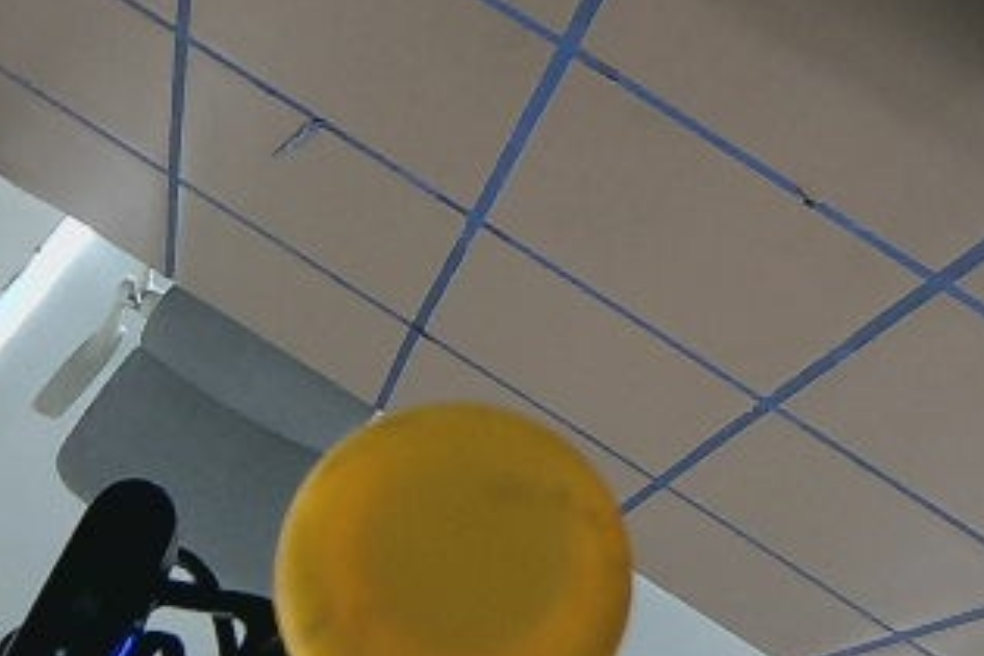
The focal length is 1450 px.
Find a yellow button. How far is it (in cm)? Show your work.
Location: (454, 554)
Edges: (276, 582), (629, 582)
Size in the image = 629 - 276 = 353 px
Physical size ≈ 3.9 cm
Depth = focal length * physical size / size in the image = 1450 * 3.9 / 353 = 16.0 cm
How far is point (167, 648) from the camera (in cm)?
33.6
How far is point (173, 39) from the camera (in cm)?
101.3
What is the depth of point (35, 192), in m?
1.412
